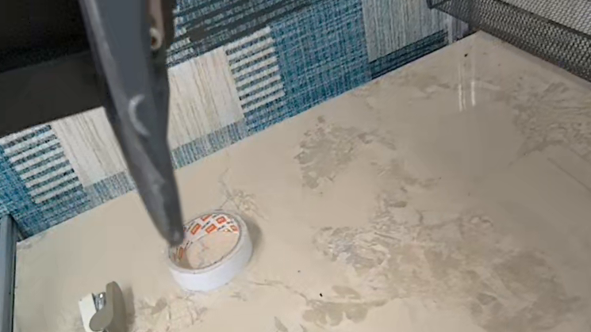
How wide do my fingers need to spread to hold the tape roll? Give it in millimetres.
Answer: Best guess: 88 mm.
